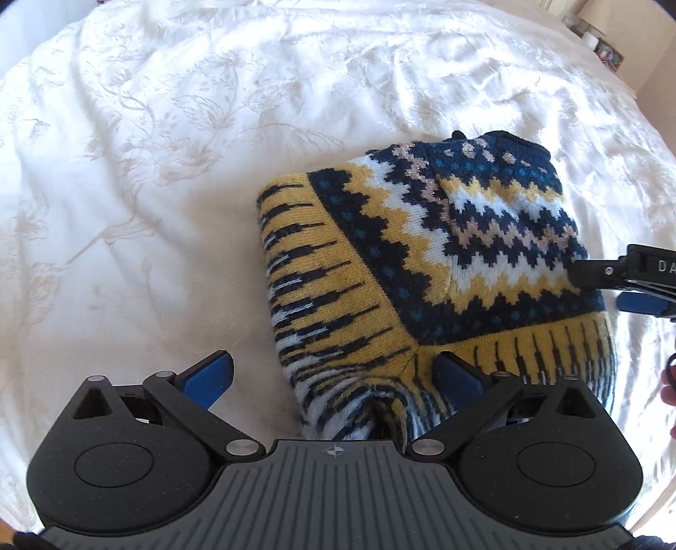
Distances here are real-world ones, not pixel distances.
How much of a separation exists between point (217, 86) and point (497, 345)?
32.5 centimetres

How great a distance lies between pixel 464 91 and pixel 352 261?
0.994 feet

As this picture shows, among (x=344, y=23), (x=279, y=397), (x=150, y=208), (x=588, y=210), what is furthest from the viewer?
(x=344, y=23)

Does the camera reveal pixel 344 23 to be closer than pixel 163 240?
No

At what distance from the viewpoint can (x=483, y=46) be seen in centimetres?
38.2

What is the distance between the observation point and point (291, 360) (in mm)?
148

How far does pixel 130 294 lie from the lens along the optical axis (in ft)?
0.550

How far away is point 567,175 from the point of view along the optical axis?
265 mm

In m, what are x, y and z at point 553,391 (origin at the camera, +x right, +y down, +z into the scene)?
(0.065, 0.033, 0.073)

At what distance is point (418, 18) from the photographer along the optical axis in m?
0.419

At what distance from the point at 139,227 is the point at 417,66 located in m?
0.359

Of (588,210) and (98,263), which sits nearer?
(98,263)

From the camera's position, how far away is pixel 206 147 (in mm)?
221

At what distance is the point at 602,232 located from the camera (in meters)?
0.241

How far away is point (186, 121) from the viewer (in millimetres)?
231

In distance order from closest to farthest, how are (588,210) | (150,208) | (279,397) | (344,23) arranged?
(279,397), (150,208), (588,210), (344,23)

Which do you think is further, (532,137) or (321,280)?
(532,137)

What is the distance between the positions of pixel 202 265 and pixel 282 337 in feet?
0.231

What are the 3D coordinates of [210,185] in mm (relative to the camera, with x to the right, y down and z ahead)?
(-88, -68, 205)

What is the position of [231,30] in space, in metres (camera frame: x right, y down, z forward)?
(-0.142, -0.347, 0.315)

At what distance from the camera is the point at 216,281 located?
176mm

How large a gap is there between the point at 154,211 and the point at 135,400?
0.158 meters

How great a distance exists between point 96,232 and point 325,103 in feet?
0.736
